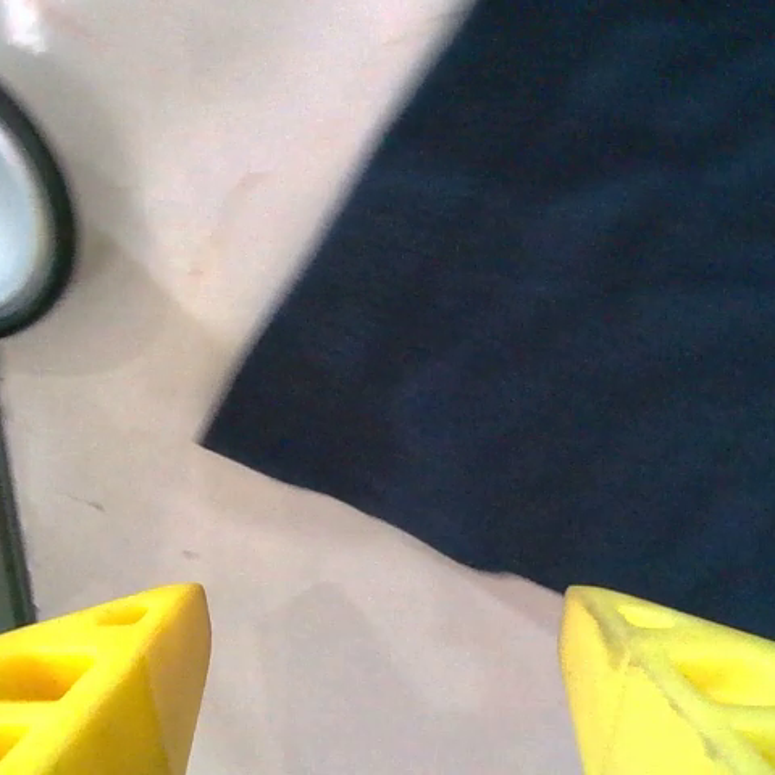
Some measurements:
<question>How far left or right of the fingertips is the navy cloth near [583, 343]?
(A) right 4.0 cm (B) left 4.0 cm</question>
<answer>(A) right 4.0 cm</answer>
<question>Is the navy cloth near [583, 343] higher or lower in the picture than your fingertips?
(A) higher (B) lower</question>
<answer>(A) higher</answer>
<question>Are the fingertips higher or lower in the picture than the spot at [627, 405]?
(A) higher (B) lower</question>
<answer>(B) lower</answer>
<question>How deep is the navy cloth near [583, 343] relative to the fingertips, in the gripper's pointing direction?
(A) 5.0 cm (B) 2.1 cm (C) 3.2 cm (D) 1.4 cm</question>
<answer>(A) 5.0 cm</answer>
